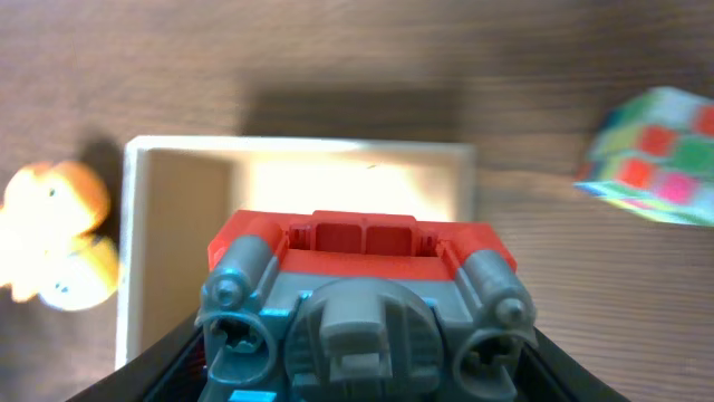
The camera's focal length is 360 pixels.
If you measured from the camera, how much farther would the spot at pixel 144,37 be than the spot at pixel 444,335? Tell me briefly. Something like 0.260 m.
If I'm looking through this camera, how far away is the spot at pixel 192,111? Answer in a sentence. Its depth is about 0.314 m.
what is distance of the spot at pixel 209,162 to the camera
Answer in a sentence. The depth is 0.269 m.
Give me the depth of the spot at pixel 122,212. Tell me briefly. Close to 0.327 m.
